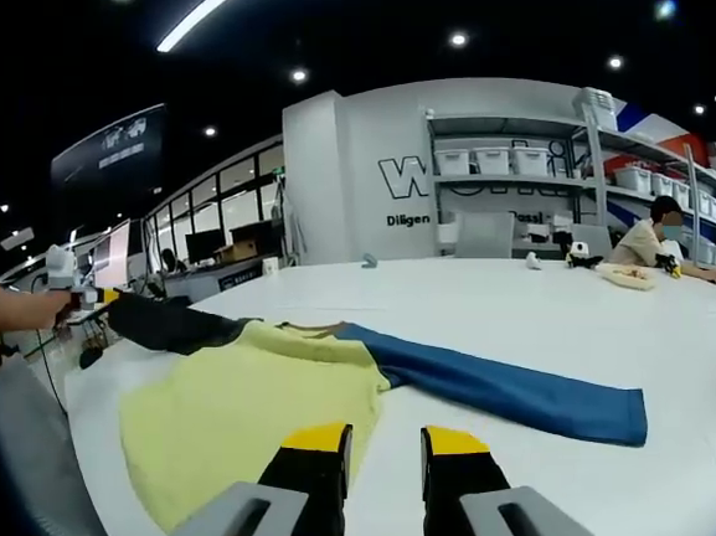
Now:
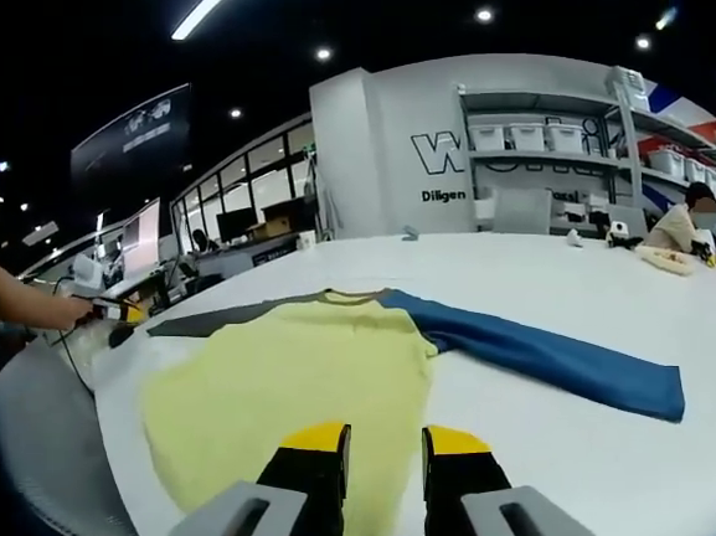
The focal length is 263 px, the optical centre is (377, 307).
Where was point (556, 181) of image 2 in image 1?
[520, 203]
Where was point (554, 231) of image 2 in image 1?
[516, 253]
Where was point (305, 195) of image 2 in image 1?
[273, 218]
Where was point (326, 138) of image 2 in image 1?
[296, 161]
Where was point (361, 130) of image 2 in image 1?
[329, 154]
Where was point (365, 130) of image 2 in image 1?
[333, 154]
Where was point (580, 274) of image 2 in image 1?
[533, 298]
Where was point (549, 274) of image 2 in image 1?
[501, 300]
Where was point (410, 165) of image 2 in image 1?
[376, 190]
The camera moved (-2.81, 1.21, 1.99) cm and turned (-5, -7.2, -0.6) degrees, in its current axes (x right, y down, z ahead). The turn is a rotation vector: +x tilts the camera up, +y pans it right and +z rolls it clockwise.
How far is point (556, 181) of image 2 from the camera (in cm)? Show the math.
Same point in image 1: (520, 203)
Lens distortion: too large to triangulate
Depth by eye ~ 192.6 cm
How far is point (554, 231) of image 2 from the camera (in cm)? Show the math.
Same point in image 1: (516, 253)
Lens distortion: too large to triangulate
Depth by eye ~ 163.4 cm
